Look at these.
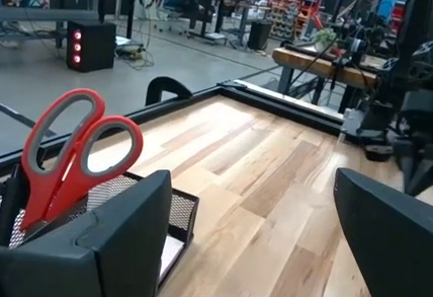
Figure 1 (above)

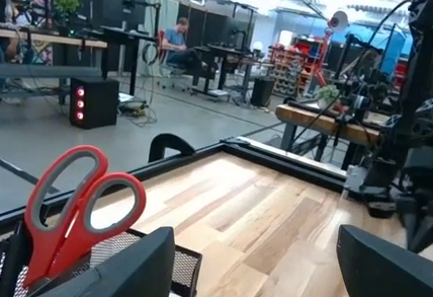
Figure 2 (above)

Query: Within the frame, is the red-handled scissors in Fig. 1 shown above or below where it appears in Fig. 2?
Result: Above
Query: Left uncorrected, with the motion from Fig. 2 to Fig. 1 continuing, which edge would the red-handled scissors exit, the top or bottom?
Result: Top
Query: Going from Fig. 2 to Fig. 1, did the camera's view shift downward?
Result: Yes
